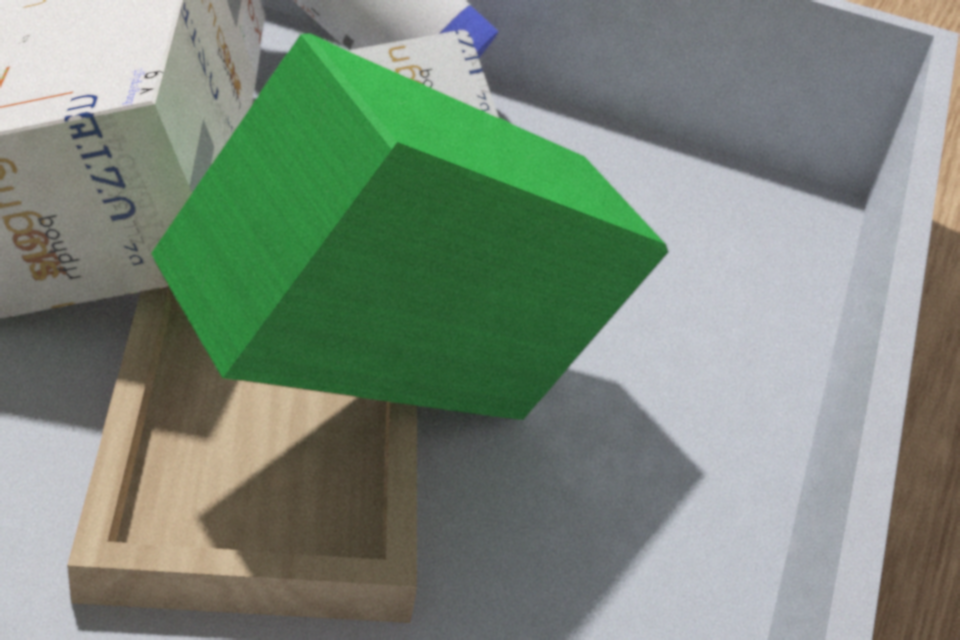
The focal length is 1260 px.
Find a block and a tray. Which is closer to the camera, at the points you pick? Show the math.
Block: pixel (398, 244), depth: about 28.9 cm
Tray: pixel (244, 491), depth: about 33.7 cm
Comparison: 28.9 < 33.7
Closer: block
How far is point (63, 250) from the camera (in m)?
0.355
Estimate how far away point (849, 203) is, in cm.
50.4
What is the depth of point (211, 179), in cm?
30.2
